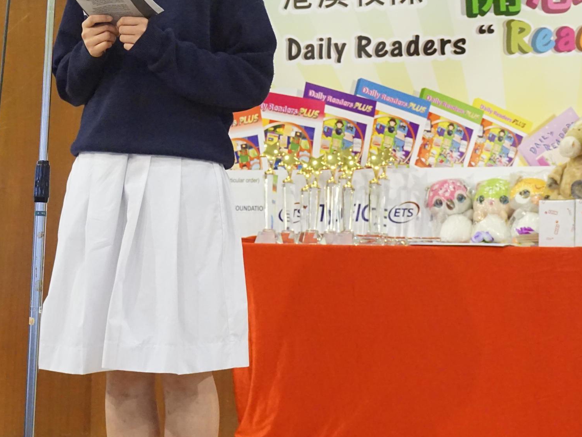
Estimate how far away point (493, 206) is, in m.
5.031
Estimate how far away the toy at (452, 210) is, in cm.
513.0
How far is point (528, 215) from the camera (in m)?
4.997
